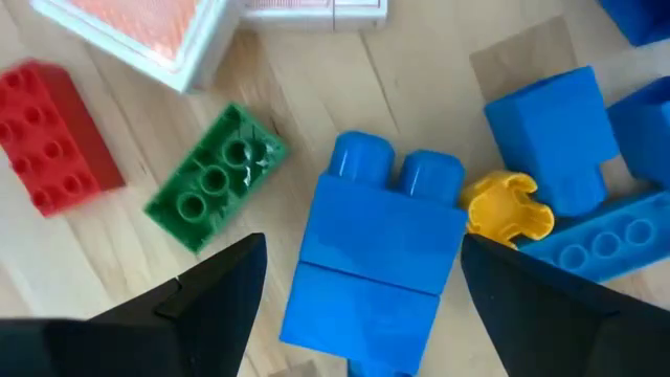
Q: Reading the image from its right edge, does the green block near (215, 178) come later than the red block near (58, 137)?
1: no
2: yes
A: 1: no
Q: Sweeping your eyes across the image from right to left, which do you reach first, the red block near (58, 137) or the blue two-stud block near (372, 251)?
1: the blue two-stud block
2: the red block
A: 1: the blue two-stud block
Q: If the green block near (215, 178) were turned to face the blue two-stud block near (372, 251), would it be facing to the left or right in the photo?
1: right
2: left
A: 1: right
